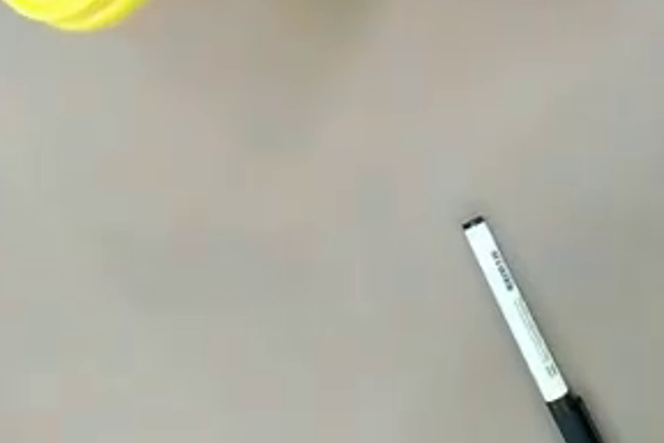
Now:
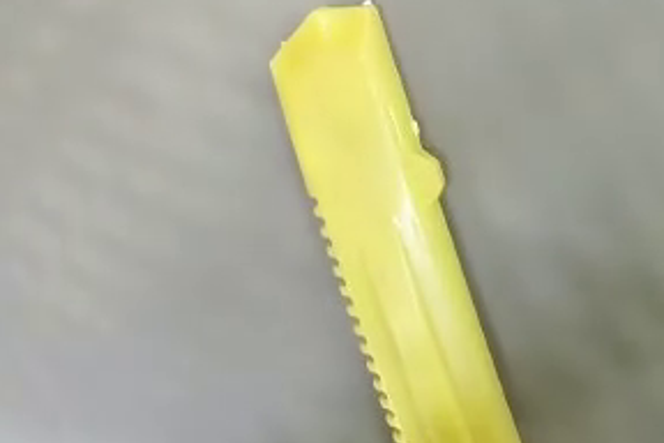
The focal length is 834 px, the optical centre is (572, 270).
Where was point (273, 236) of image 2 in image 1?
out of view
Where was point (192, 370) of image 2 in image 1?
out of view
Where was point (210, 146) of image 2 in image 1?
out of view
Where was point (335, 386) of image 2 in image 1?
out of view
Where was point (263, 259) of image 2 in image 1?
out of view
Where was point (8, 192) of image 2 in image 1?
out of view
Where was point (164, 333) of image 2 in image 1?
out of view
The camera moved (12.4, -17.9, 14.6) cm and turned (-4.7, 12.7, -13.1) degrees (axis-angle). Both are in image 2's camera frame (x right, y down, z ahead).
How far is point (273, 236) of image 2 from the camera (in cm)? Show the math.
Match in image 1: out of view, so can't triangulate
Depth by eye ≈ 15.8 cm
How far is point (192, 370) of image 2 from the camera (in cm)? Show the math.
Match in image 1: out of view, so can't triangulate
Depth by eye ≈ 16.7 cm
